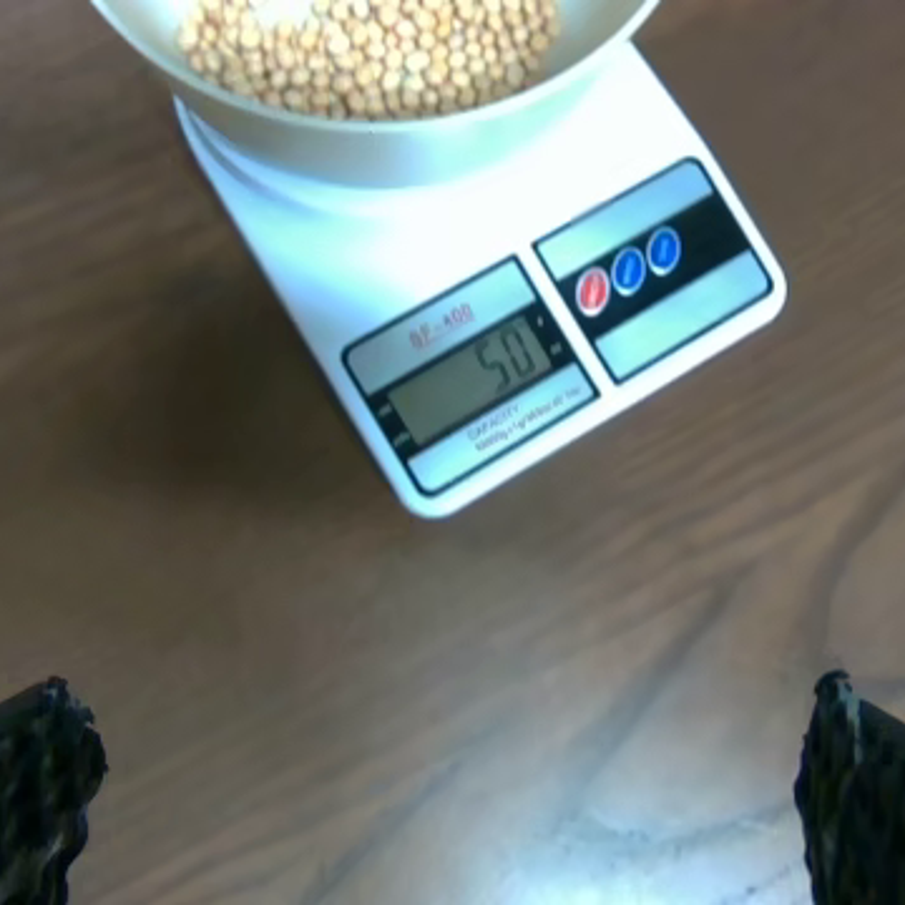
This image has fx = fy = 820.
how far to strafe and how far to raise or lower to aim at the bowl at <375, 101>
Answer in a sentence.
=> The gripper is lined up with the bowl at <375, 101> once it moves 2cm left and 6cm up.
Am I to the right of the scale at <501, 328>, meaning I should slide left?
=> no
How far forward along the tool axis does the scale at <501, 328> sit relative to the gripper's fingertips? Answer in a sentence.
=> Along the gripper's pointing direction, the scale at <501, 328> lies ahead of the fingertips by 19cm.
gripper pushed 50cm where it points... still short of the bowl at <375, 101>?
=> no
